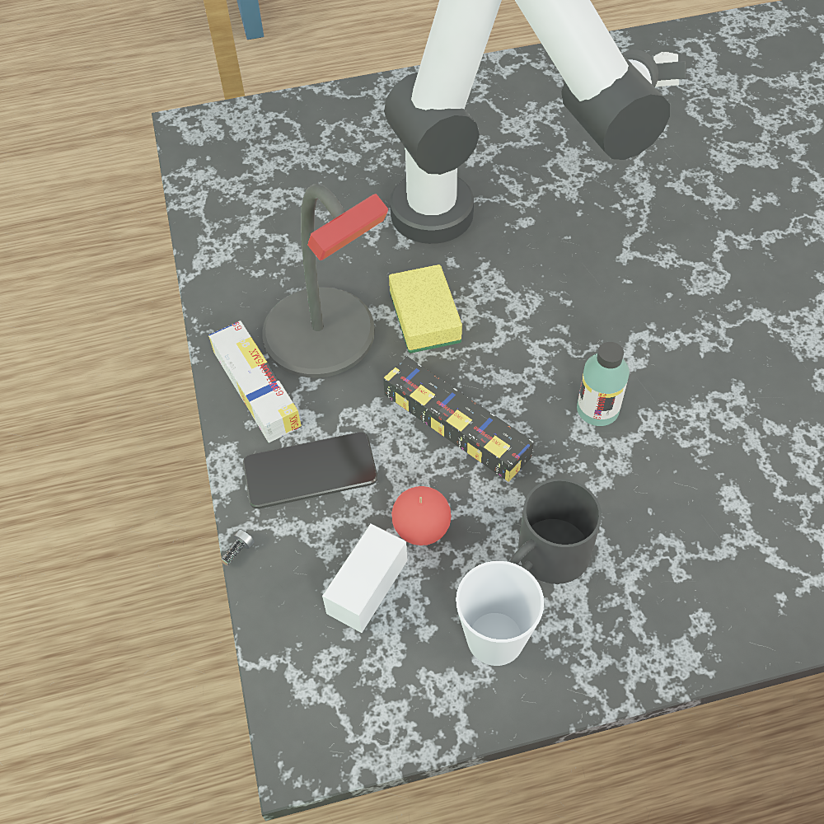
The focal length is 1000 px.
**Question:** I need the actual distance from the bottle near x=603, y=386 to point x=606, y=285, not the on-screen one. [m]
**Answer:** Roughly 0.25 meters.

**Question:** I want to know how far the sponge near x=425, y=309 is from the camera. [m]
**Answer:** Roughly 1.31 meters.

**Question:** Is the mug near x=560, y=524 less than 0.5 meters away from where the picture was taken?
**Answer:** Nope.

